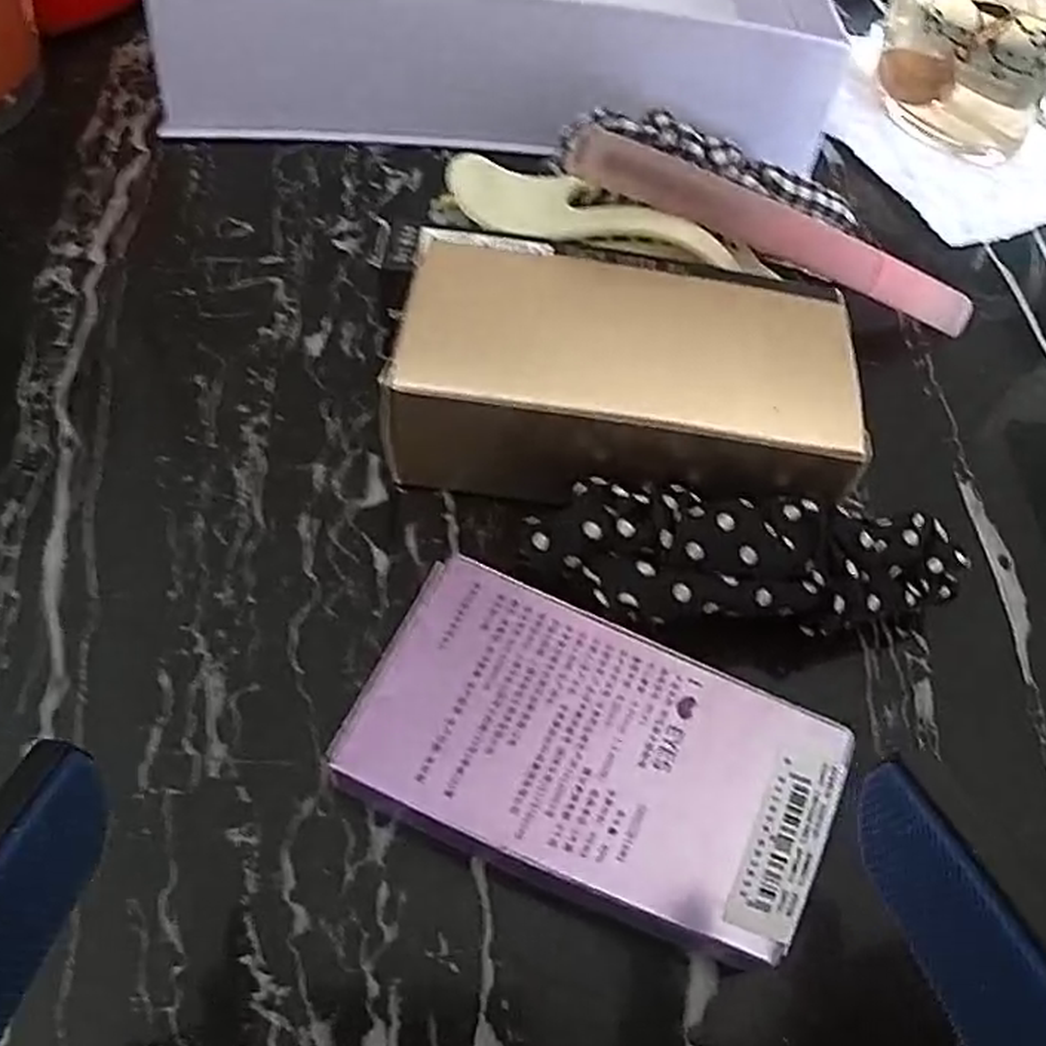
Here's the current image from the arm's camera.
- Which of these two is further from the camera: the purple box at column 514, row 723, the pink comb at column 604, row 160?
- The pink comb.
- Grasp planning: width of the black polka-dot scrunchie at column 644, row 555 (centimetres)?
- 2.5cm.
- How far is the gold box at column 537, row 374 from where the picture was taken (centimetres)?
- 18.0cm.
